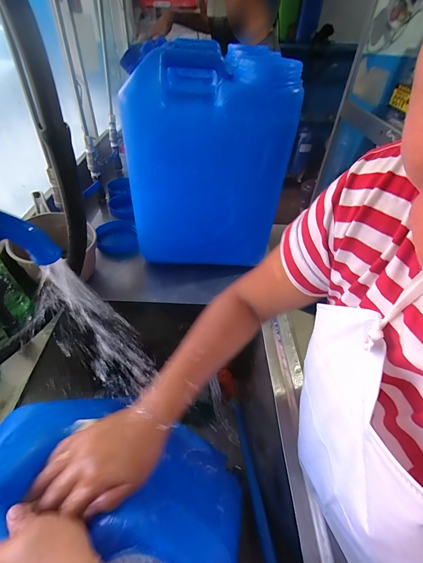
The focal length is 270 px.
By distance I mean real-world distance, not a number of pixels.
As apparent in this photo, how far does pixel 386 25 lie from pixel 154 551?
237.0 centimetres

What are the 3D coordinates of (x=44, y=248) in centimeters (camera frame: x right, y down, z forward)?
(-12.4, -2.5, 20.2)

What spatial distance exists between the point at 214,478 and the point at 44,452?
24.7cm

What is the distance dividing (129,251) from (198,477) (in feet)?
1.779

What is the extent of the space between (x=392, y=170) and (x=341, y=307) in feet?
0.415

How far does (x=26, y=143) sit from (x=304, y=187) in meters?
2.330

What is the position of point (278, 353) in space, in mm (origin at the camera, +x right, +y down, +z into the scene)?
(131, 142, 535)

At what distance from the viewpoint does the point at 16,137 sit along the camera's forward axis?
0.678 m

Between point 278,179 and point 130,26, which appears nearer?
point 278,179

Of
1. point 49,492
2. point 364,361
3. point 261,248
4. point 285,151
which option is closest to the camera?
point 364,361

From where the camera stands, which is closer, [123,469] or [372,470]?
[372,470]

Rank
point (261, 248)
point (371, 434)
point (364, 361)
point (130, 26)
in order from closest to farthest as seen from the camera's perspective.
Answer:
point (371, 434), point (364, 361), point (261, 248), point (130, 26)

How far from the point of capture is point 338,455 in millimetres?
262

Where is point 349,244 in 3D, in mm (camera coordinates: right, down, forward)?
(127, -35, 251)

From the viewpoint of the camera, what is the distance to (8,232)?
0.616 feet

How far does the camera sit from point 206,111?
46.3 centimetres

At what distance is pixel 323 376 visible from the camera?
0.291 m

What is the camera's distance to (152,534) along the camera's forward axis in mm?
264

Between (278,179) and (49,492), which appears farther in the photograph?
(278,179)

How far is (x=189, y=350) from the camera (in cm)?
36.9

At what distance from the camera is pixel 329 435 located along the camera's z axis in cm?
28.1

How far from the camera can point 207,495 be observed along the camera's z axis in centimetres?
34.9
